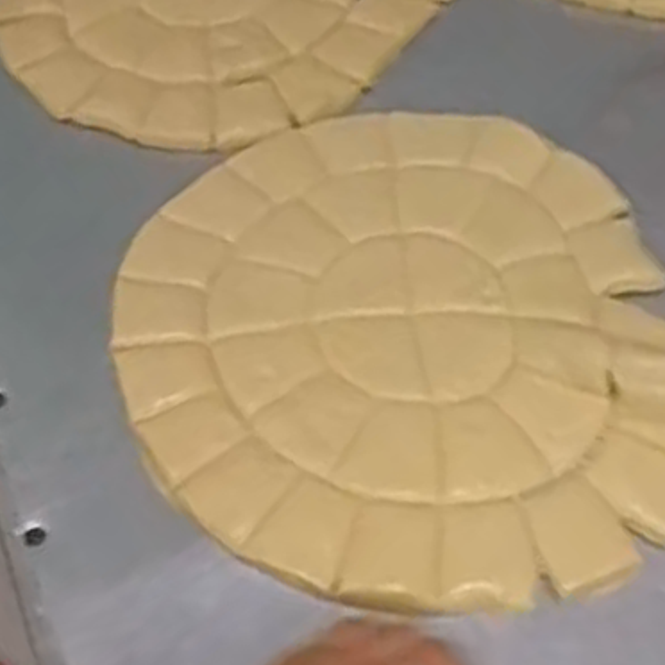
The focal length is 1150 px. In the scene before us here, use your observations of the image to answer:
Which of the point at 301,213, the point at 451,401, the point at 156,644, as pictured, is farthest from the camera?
the point at 301,213

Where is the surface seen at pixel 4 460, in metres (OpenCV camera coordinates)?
(-0.167, 0.065, 0.580)

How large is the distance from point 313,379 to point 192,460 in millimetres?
75

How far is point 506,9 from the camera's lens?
76.7 centimetres

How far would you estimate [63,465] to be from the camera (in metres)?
0.577

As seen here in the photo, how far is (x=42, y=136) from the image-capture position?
721 mm

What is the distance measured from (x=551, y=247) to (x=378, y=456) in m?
0.160

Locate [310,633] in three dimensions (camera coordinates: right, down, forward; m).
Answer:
(-0.010, 0.134, 0.521)

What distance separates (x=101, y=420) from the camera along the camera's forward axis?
58.5 centimetres

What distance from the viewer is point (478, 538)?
21.31 inches

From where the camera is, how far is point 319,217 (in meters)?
0.658

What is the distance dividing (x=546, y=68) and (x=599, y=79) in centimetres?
3.4

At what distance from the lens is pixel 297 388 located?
1.931 feet

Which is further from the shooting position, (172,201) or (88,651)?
(172,201)

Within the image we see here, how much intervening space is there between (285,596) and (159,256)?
0.703 feet

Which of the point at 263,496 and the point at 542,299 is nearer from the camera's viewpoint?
the point at 263,496

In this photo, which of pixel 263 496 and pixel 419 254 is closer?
pixel 263 496

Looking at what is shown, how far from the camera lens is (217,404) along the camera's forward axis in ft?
1.925

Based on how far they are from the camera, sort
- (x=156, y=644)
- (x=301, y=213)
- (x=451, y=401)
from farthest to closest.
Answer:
1. (x=301, y=213)
2. (x=451, y=401)
3. (x=156, y=644)

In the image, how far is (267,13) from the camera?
777mm

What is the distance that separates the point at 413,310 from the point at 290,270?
0.072 meters

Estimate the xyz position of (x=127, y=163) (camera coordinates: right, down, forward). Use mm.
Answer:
(-126, -104, 695)

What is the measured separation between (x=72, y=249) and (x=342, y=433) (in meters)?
0.205
